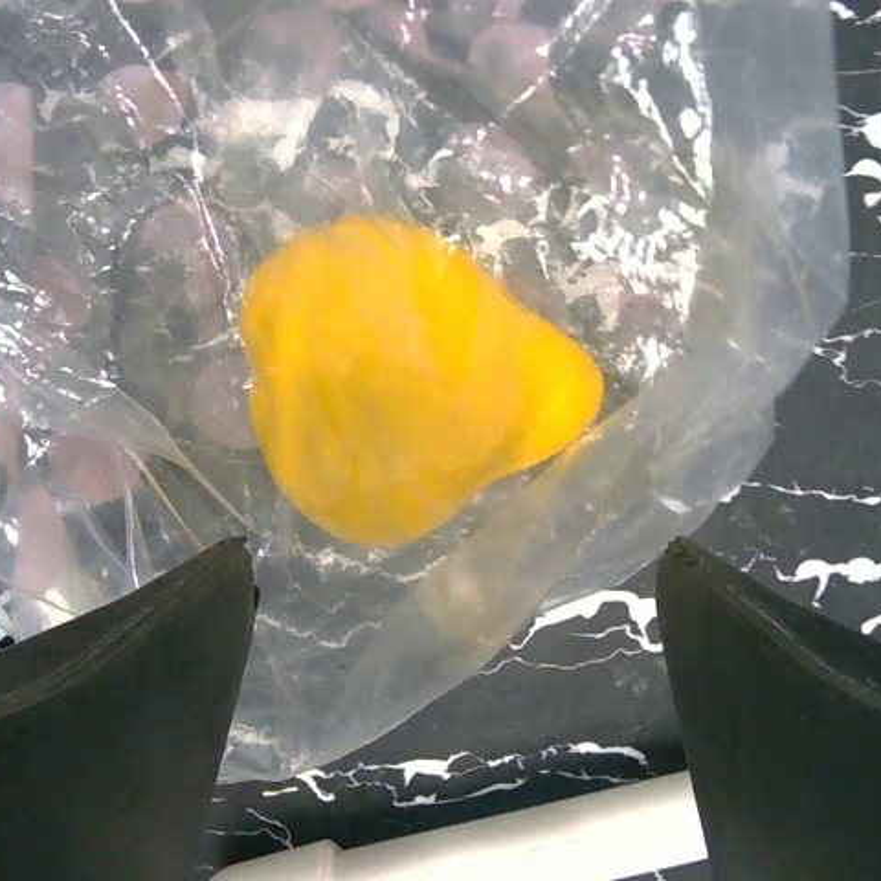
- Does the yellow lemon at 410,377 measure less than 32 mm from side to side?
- no
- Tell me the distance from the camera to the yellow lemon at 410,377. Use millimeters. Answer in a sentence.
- Measured from the camera, the yellow lemon at 410,377 is 195 mm away.
